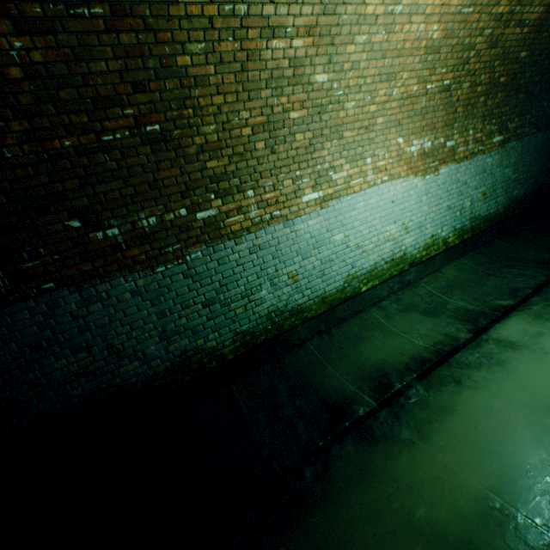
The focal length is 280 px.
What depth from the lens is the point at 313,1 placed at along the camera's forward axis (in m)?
2.92

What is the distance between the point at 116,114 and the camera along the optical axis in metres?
2.73

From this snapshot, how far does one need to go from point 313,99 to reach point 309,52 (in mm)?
507

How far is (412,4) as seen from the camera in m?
3.51

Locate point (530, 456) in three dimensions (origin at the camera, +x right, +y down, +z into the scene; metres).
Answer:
(2.11, 1.50, 2.27)

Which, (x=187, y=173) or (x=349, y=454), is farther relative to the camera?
(x=187, y=173)

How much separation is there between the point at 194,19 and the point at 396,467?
4517 millimetres

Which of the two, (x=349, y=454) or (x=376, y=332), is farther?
(x=376, y=332)

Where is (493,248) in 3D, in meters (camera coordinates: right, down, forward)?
(4.59, -0.55, 5.78)

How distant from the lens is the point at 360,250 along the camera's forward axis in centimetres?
470

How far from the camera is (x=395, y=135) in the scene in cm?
468

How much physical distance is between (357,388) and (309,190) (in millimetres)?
2817

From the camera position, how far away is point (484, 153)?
19.3 ft

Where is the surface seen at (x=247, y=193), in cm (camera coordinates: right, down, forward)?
(-37, -110, 371)

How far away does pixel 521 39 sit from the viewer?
5109mm

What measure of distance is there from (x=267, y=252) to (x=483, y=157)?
540cm

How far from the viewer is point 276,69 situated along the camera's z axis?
324 centimetres

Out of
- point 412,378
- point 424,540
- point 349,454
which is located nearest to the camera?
point 424,540

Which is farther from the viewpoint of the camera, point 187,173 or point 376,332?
point 376,332

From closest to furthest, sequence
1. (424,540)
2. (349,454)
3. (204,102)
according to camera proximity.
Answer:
(424,540) < (349,454) < (204,102)

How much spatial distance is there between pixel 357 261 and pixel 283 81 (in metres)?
2.84

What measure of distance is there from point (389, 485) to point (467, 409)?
1184mm

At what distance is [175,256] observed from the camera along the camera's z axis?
3.43 metres
